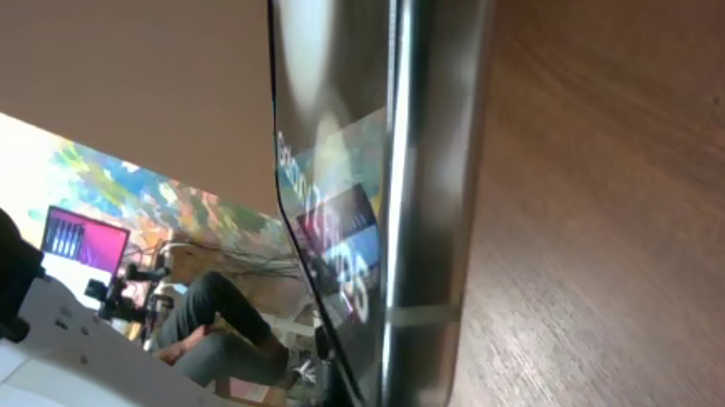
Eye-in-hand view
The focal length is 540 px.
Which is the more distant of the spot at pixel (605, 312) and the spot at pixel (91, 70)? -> spot at pixel (91, 70)
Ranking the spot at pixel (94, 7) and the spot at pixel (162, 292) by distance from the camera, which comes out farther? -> spot at pixel (162, 292)
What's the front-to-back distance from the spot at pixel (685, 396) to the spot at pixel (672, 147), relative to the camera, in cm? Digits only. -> 6.3
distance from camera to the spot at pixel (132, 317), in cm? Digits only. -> 191.7
